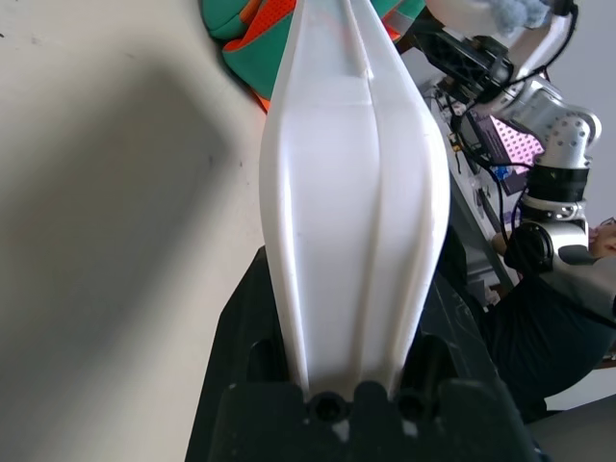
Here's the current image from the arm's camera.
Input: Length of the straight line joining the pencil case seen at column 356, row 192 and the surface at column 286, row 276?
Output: 2.1 cm
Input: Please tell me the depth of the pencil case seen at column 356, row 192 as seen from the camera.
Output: 7.3 cm
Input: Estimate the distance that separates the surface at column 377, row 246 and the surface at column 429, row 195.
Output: 1.4 cm
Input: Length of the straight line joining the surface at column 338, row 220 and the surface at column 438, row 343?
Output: 3.2 cm
